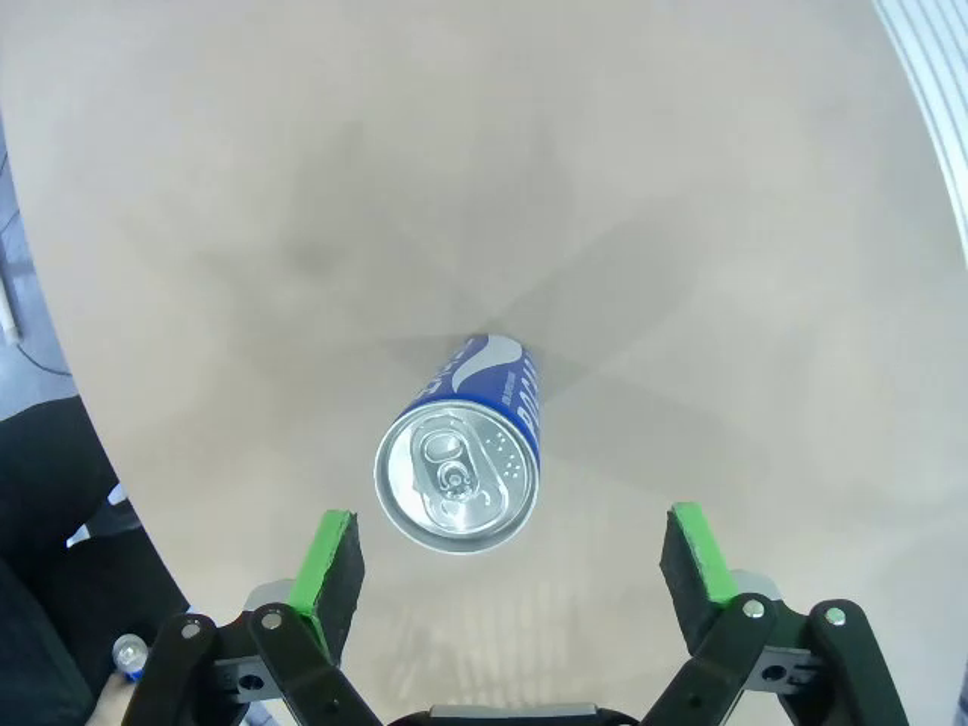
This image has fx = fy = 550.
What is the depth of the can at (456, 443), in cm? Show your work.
Real size ~ 4.9 cm
Edge pixels: (380, 443), (537, 443)
Apparent size = 537 - 380 = 157 px
Depth = focal length * real size / apparent size = 550 * 4.9 / 157 = 17.2 cm
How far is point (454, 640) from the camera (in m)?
0.332
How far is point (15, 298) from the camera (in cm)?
129.7
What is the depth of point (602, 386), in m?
0.285
